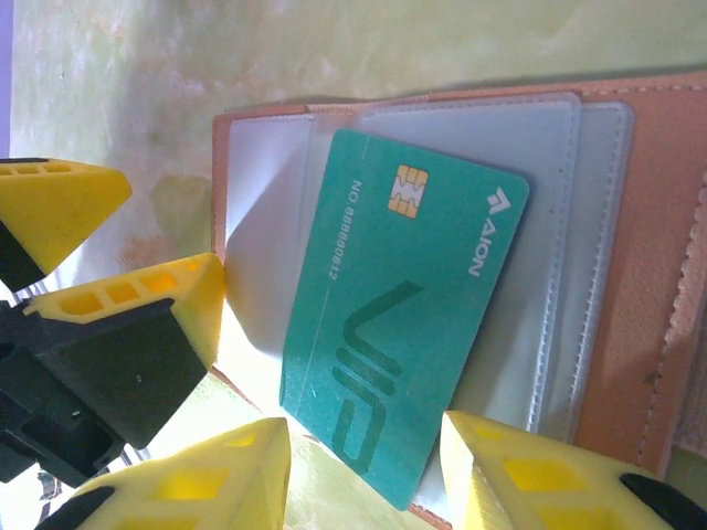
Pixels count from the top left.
depth at the card holder located at (652, 276): 7.9 cm
TCP lateral offset to the card holder located at (652, 276): 5.3 cm right
Gripper-view vertical move to the card holder located at (652, 276): Up
